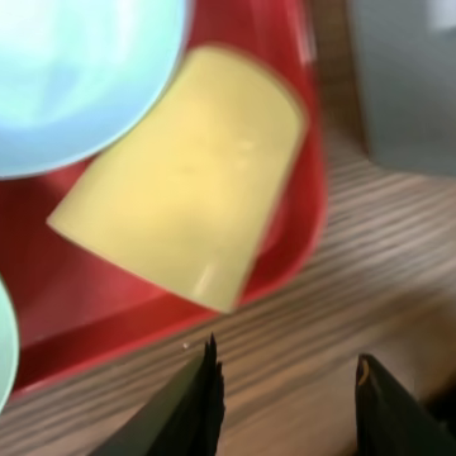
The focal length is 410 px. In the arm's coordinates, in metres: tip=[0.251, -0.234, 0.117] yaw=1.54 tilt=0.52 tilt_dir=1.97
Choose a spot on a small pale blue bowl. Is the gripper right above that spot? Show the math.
Small pale blue bowl: pixel (22, 63)
Going straight down, the gripper lands at: (170, 242)
Error right in the picture ≈ -0.052 m
Error up in the picture ≈ 0.077 m
Picture right, in the arm's axes = (cos(yaw), sin(yaw)) = (cos(1.54), sin(1.54)) = (0.031, 1.000)
Picture up, in the arm's axes = (-sin(yaw), cos(yaw)) = (-1.000, 0.031)
Move = error right * picture right + error up * picture up = -0.052 * (0.031, 1.000) + 0.077 * (-1.000, 0.031) = (-0.079, -0.050) m
New position = tip + move = (0.251, -0.234) + (-0.079, -0.050) = (0.172, -0.284) m
Length of the move = sqrt((-0.079)^2 + (-0.050)^2) = 0.093 m
Lined up (within 0.02 m)? 0.093 >= 0.02, so no
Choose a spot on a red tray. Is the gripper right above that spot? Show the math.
Red tray: pixel (110, 341)
Going straight down, the gripper lands at: (170, 242)
Error right in the picture ≈ -0.033 m
Error up in the picture ≈ -0.041 m
Picture right, in the arm's axes = (cos(yaw), sin(yaw)) = (cos(1.54), sin(1.54)) = (0.031, 1.000)
Picture up, in the arm's axes = (-sin(yaw), cos(yaw)) = (-1.000, 0.031)
Move = error right * picture right + error up * picture up = -0.033 * (0.031, 1.000) + (-0.041) * (-1.000, 0.031) = (0.040, -0.034) m
New position = tip + move = (0.251, -0.234) + (0.040, -0.034) = (0.291, -0.268) m
Length of the move = sqrt(0.040^2 + (-0.034)^2) = 0.052 m
Lined up (within 0.02 m)? 0.052 >= 0.02, so no
